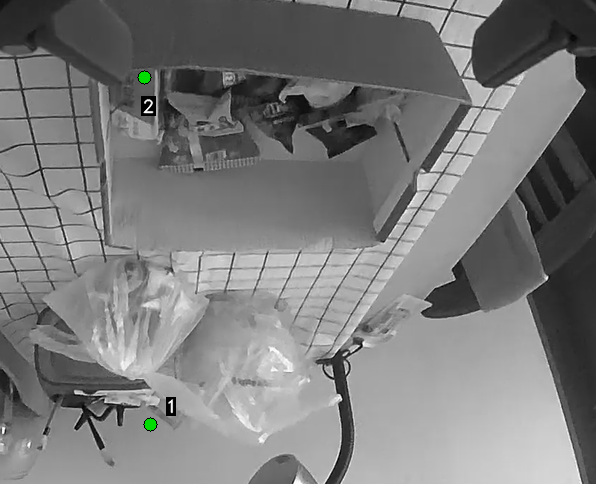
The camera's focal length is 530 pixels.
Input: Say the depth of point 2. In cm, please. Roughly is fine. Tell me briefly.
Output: It's about 37 centimetres away.
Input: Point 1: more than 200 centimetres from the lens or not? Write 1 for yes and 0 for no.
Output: 0
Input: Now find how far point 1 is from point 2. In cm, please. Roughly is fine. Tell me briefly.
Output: Looks like 87 centimetres.
